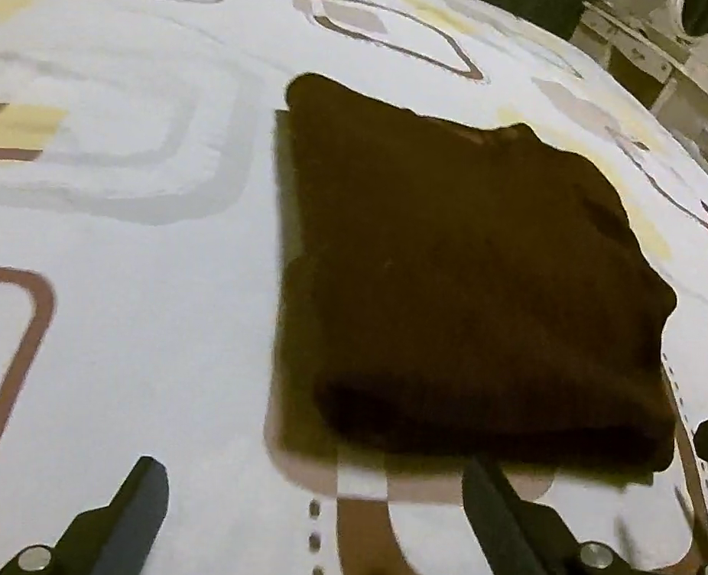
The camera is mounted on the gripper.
the white patterned bed sheet @ x=46, y=210 depth (from camera) - 15.6 cm.
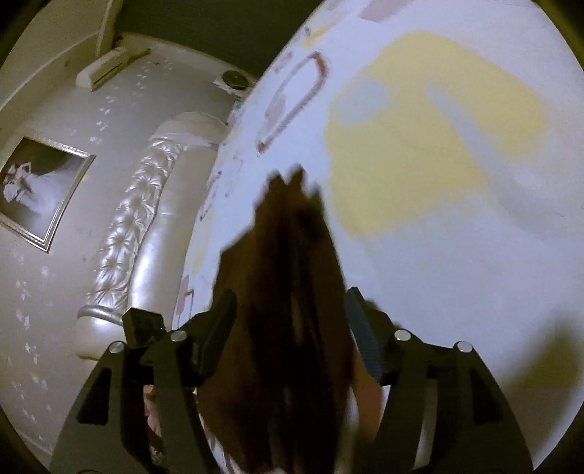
the pearly tufted headboard @ x=124, y=226 depth (from camera) - 101.7 cm.
